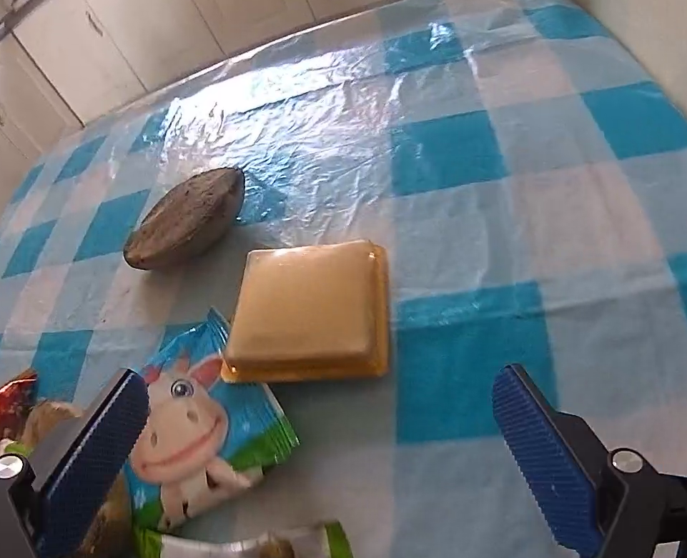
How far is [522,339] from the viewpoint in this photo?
148 millimetres

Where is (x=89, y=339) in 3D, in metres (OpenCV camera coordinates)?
(-0.143, 0.036, 0.219)

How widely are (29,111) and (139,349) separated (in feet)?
6.379

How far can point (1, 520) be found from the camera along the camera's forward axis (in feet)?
0.155

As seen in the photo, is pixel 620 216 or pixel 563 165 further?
pixel 563 165

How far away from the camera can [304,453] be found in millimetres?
150

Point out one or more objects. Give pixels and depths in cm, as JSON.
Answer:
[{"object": "cow-print wrapper", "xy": [200, 442], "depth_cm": 15.0}]

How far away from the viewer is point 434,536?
12.0cm

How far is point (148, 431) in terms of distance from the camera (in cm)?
15.6

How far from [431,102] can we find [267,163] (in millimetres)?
104

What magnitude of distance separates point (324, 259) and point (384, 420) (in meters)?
0.068

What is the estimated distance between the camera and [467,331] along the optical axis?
157mm

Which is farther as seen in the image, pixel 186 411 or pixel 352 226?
pixel 352 226

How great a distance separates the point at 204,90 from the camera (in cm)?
34.8

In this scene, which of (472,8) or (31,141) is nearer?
(472,8)

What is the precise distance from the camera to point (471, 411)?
5.52 inches

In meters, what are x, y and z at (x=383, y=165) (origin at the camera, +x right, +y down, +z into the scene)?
(0.021, -0.058, 0.221)

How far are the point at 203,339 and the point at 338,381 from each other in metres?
0.062
